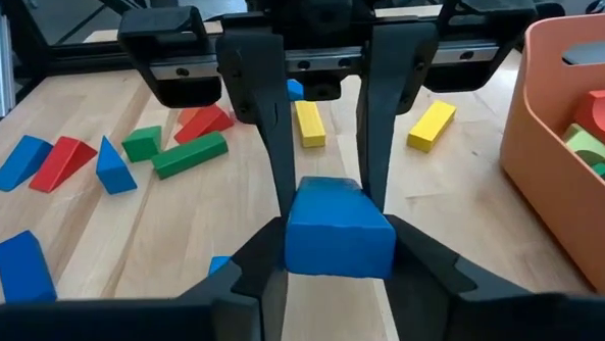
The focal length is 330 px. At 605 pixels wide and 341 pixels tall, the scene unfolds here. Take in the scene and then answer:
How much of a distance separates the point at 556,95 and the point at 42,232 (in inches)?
18.54

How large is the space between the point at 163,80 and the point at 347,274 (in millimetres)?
141

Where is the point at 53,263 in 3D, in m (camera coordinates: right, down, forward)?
(-0.197, 0.074, 0.258)

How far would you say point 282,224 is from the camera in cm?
9.8

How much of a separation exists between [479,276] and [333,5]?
4.97 inches

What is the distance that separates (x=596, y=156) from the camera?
0.878 feet

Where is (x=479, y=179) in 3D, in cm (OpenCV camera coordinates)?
(16.3, 0.8, 30.4)

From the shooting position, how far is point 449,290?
61 millimetres

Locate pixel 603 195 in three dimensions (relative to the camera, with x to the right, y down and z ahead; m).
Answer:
(0.176, 0.015, 0.192)

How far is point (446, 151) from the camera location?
336 mm

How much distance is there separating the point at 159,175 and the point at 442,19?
0.899ft

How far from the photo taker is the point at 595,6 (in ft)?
8.642

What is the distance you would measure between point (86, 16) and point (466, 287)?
3.958 m

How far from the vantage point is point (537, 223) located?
0.265 m

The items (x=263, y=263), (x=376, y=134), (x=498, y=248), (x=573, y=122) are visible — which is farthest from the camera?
(x=573, y=122)

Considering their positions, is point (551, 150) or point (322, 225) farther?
point (551, 150)

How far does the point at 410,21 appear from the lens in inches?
5.44

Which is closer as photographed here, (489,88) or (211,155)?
(211,155)

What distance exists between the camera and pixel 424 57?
143 millimetres

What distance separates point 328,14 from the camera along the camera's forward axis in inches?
5.91

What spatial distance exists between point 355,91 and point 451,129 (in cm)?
13.1

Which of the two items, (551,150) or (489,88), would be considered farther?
(489,88)

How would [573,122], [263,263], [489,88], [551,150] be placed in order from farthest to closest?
1. [489,88]
2. [573,122]
3. [551,150]
4. [263,263]
